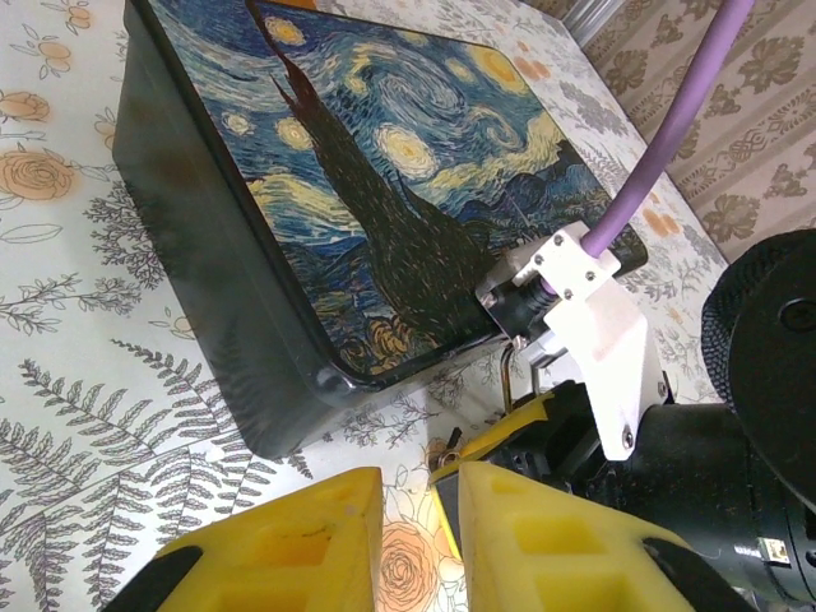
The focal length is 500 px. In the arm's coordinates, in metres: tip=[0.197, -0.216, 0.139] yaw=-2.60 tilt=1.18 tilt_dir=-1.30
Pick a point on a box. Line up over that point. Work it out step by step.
Box: at (333, 172)
Where the gripper would land: (234, 580)
Gap right in the picture ≈ -0.015 m, ignoring height (the point only appears right of the landing spot because of the viewpoint)
Gap up in the picture ≈ 0.123 m
Picture right, in the arm's axes = (cos(yaw), sin(yaw)) = (cos(-2.60), sin(-2.60)) = (-0.857, -0.516)
Picture up, in the arm's axes = (-sin(yaw), cos(yaw)) = (0.516, -0.857)
Move = gap right × picture right + gap up × picture up = -0.015 × (-0.857, -0.516) + 0.123 × (0.516, -0.857) = (0.076, -0.098) m
Goal = tip + move = (0.197, -0.216) + (0.076, -0.098) = (0.273, -0.314) m
Length of the move = √(0.076² + (-0.098)²) = 0.124 m
Lined up already (within 0.02 m)? 0.124 ≥ 0.02, so no
